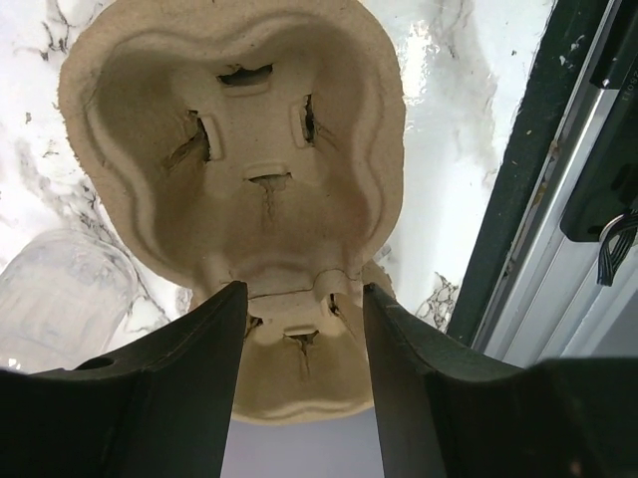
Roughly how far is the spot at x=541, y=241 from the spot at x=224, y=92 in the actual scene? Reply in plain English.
Between the spot at x=541, y=241 and the spot at x=224, y=92, the distance is 21.0 cm.
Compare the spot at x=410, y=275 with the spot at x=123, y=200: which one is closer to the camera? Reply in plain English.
When the spot at x=410, y=275 and the spot at x=123, y=200 are compared by distance to the camera, the closer is the spot at x=123, y=200.
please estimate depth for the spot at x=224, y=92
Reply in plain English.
The spot at x=224, y=92 is at a depth of 15.1 cm.
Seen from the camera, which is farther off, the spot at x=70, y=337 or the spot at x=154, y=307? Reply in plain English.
Of the spot at x=70, y=337 and the spot at x=154, y=307, the one sitting further away is the spot at x=154, y=307.
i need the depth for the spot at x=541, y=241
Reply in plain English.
The image puts the spot at x=541, y=241 at a depth of 24.6 cm.
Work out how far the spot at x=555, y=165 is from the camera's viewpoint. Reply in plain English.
From the viewpoint of this photo, the spot at x=555, y=165 is 22.2 cm away.
